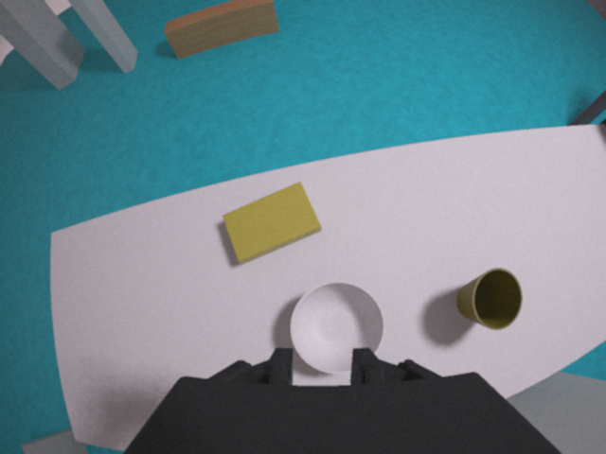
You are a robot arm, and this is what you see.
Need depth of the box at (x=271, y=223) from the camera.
roughly 46.9 cm

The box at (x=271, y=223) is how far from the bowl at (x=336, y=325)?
roughly 19.0 cm

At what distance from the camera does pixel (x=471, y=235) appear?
roughly 46.4 cm

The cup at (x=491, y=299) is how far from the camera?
roughly 41.9 cm

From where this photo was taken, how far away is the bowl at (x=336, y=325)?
roughly 44.5 cm

